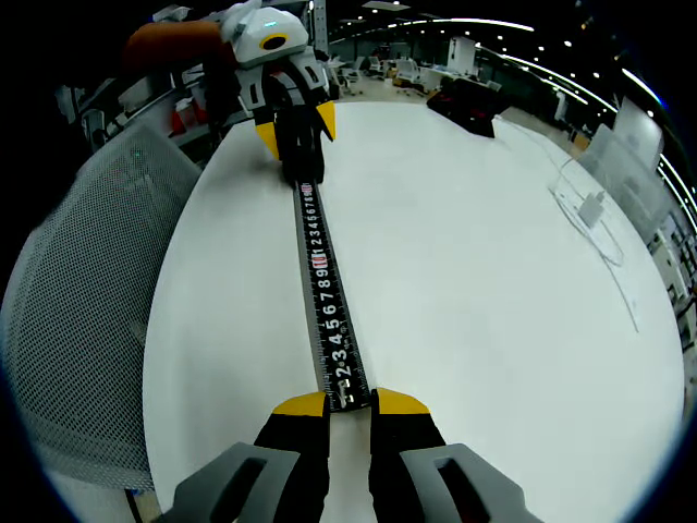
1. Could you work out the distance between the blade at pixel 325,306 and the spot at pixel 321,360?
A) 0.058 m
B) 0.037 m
B
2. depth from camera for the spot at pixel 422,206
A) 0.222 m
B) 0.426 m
A
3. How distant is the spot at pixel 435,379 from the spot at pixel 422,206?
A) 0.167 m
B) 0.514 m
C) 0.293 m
A
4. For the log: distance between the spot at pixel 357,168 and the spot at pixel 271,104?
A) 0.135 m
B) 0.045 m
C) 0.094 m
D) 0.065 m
A
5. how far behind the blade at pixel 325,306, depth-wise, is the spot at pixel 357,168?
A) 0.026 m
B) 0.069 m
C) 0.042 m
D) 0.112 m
D
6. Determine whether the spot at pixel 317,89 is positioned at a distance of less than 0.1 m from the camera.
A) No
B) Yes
A
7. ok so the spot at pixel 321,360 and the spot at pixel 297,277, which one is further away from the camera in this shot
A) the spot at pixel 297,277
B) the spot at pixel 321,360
A
